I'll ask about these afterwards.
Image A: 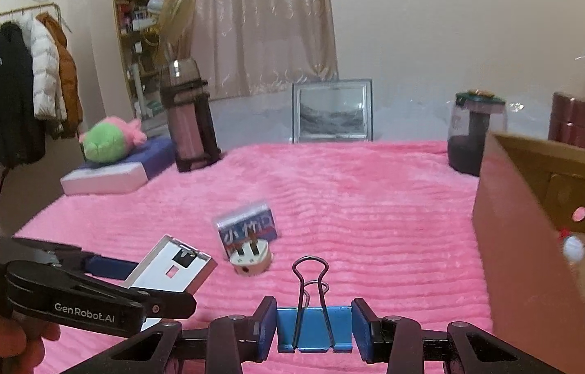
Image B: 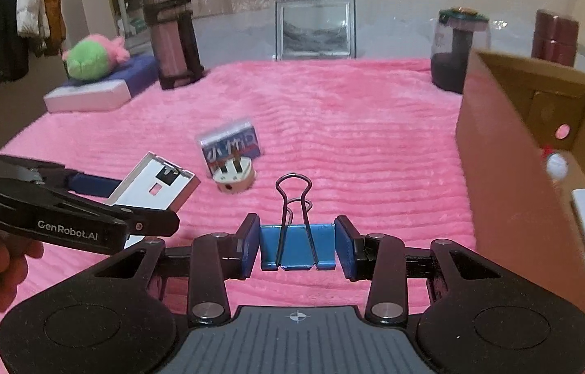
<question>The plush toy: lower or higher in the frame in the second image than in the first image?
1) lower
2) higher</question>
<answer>2</answer>
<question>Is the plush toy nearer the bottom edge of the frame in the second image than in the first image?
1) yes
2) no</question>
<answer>2</answer>
